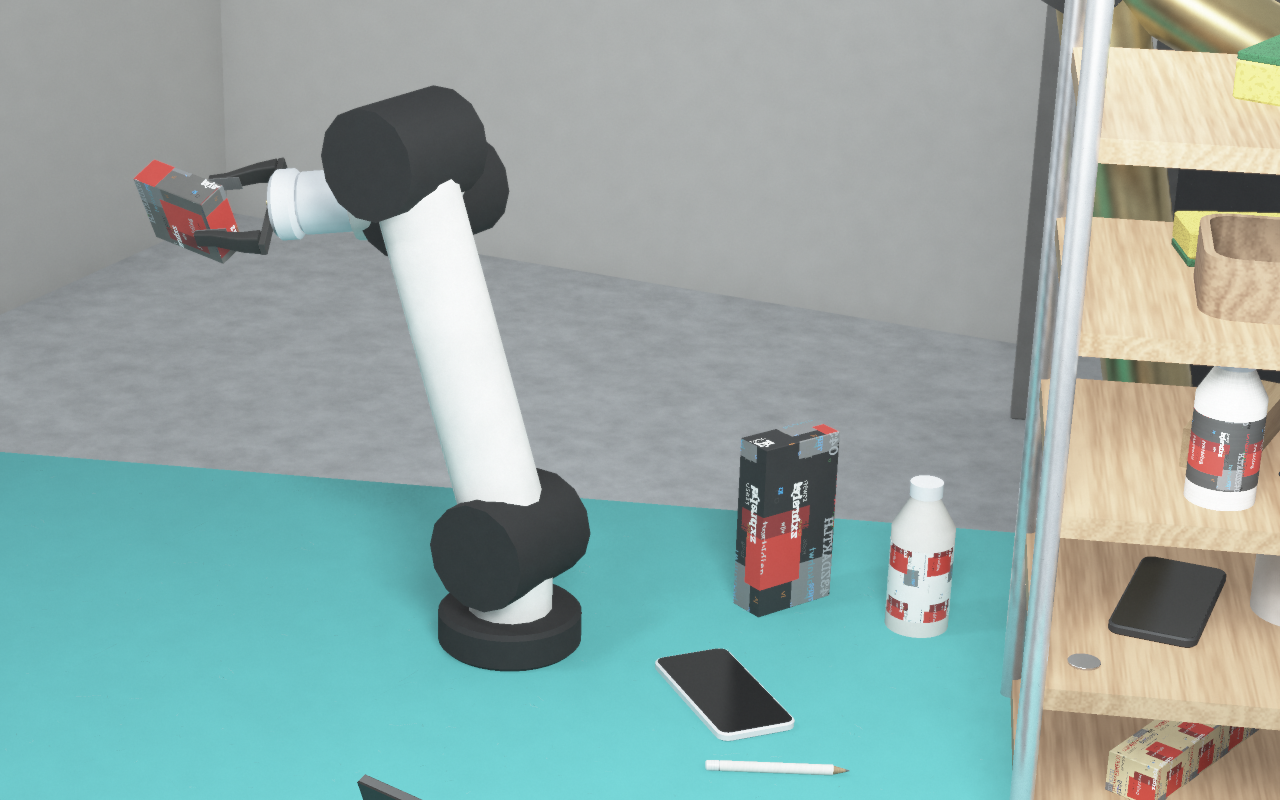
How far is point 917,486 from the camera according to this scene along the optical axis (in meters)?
2.16

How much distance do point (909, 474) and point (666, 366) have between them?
0.67m

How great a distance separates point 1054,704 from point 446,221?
0.66 m

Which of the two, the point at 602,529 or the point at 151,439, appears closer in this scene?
the point at 602,529

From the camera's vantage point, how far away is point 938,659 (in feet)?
7.07

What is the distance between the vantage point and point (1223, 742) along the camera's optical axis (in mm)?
1959

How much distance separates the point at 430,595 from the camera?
224.6 cm

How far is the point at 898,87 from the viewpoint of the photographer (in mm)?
4811

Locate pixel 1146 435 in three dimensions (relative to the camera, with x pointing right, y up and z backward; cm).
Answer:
(39.5, -2.8, -187.2)

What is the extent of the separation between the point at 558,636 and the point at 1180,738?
54.3 cm

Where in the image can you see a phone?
(1168, 602)

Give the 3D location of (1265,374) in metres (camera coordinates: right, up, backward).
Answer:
(0.951, 0.039, -3.647)

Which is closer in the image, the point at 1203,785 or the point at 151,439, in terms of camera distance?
the point at 1203,785

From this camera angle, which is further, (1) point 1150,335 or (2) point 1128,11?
(2) point 1128,11

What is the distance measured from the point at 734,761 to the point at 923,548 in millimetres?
317

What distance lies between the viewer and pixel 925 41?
4758mm

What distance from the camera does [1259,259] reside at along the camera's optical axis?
1.80 meters

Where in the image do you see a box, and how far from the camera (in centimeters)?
[785,517], 220.2 centimeters

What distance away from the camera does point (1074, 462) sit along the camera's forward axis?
181.6 centimetres
